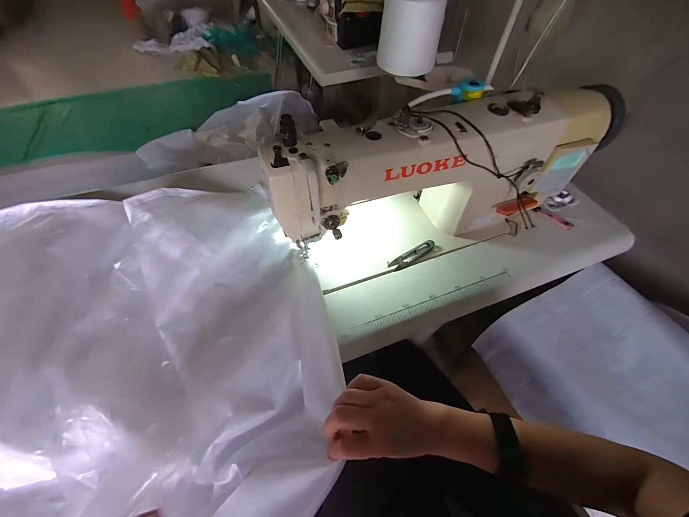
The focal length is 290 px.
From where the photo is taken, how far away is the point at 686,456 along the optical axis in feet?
2.243

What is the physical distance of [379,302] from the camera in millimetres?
483

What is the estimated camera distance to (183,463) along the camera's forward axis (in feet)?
1.071

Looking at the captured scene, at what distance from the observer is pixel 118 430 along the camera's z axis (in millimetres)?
332

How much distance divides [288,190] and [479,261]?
380 mm

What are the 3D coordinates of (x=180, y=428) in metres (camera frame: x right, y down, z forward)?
(-0.194, 0.201, 0.345)

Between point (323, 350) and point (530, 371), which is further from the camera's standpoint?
point (530, 371)

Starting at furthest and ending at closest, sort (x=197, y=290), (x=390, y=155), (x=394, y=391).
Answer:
(x=197, y=290) > (x=390, y=155) > (x=394, y=391)

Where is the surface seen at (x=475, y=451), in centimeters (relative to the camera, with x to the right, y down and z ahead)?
(14.8, 21.9, 33.0)

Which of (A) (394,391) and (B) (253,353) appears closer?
(A) (394,391)

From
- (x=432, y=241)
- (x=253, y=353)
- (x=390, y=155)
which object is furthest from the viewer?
(x=432, y=241)

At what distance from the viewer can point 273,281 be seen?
488 millimetres

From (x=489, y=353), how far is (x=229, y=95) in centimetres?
264.6

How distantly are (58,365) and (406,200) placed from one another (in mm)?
618

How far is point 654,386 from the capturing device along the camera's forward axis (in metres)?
0.668

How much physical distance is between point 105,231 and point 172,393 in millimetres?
364

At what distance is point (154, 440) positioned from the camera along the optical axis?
33.1 centimetres

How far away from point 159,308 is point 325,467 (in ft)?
1.066

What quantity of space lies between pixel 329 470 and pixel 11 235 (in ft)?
2.178

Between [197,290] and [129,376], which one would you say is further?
[197,290]

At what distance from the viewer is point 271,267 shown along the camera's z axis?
0.507 meters

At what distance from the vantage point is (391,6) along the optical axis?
2.290 feet

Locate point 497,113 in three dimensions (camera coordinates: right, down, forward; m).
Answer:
(0.228, -0.216, 0.435)
